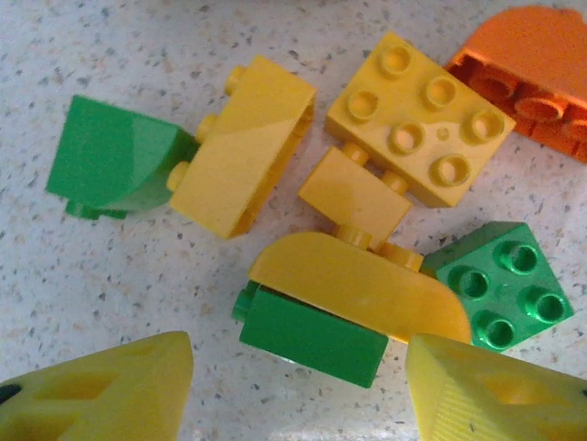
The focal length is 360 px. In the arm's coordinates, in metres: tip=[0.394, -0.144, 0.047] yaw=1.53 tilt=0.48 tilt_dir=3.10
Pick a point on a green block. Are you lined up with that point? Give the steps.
Green block: pixel (312, 339)
Spot straight below the gripper: (298, 347)
Offset right in the image ≈ 0.004 m
Offset up in the image ≈ 0.002 m
Image right, in the arm's axes = (cos(yaw), sin(yaw)) = (cos(1.53), sin(1.53)) = (0.041, 0.999)
Image up, in the arm's axes = (-sin(yaw), cos(yaw)) = (-0.999, 0.041)
Move = offset right × image right + offset up × image up = 0.004 × (0.041, 0.999) + 0.002 × (-0.999, 0.041) = (-0.002, 0.004) m
Goal = tip + move = (0.394, -0.144) + (-0.002, 0.004) = (0.392, -0.140) m
Length of the move = √((-0.002)² + 0.004²) = 0.004 m
Lined up (within 0.02 m)? 0.004 < 0.02, so yes
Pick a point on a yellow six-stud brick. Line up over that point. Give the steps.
Yellow six-stud brick: pixel (417, 114)
Spot straight below the gripper: (298, 347)
Offset right in the image ≈ 0.035 m
Offset up in the image ≈ 0.065 m
Image right, in the arm's axes = (cos(yaw), sin(yaw)) = (cos(1.53), sin(1.53)) = (0.041, 0.999)
Image up, in the arm's axes = (-sin(yaw), cos(yaw)) = (-0.999, 0.041)
Move = offset right × image right + offset up × image up = 0.035 × (0.041, 0.999) + 0.065 × (-0.999, 0.041) = (-0.064, 0.038) m
Goal = tip + move = (0.394, -0.144) + (-0.064, 0.038) = (0.330, -0.106) m
Length of the move = √((-0.064)² + 0.038²) = 0.074 m
Already lined up (within 0.02 m)? 0.074 ≥ 0.02, so no
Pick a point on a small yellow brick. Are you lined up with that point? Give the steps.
Small yellow brick: pixel (353, 193)
Spot straight below the gripper: (298, 347)
Offset right in the image ≈ 0.017 m
Offset up in the image ≈ 0.043 m
Image right, in the arm's axes = (cos(yaw), sin(yaw)) = (cos(1.53), sin(1.53)) = (0.041, 0.999)
Image up, in the arm's axes = (-sin(yaw), cos(yaw)) = (-0.999, 0.041)
Move = offset right × image right + offset up × image up = 0.017 × (0.041, 0.999) + 0.043 × (-0.999, 0.041) = (-0.042, 0.019) m
Goal = tip + move = (0.394, -0.144) + (-0.042, 0.019) = (0.352, -0.125) m
Length of the move = √((-0.042)² + 0.019²) = 0.046 m
Lined up (within 0.02 m)? 0.046 ≥ 0.02, so no
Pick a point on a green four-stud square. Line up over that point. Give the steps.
Green four-stud square: pixel (500, 286)
Spot straight below the gripper: (298, 347)
Offset right in the image ≈ 0.060 m
Offset up in the image ≈ 0.015 m
Image right, in the arm's axes = (cos(yaw), sin(yaw)) = (cos(1.53), sin(1.53)) = (0.041, 0.999)
Image up, in the arm's axes = (-sin(yaw), cos(yaw)) = (-0.999, 0.041)
Move = offset right × image right + offset up × image up = 0.060 × (0.041, 0.999) + 0.015 × (-0.999, 0.041) = (-0.013, 0.061) m
Goal = tip + move = (0.394, -0.144) + (-0.013, 0.061) = (0.381, -0.083) m
Length of the move = √((-0.013)² + 0.061²) = 0.062 m
Already lined up (within 0.02 m)? 0.062 ≥ 0.02, so no
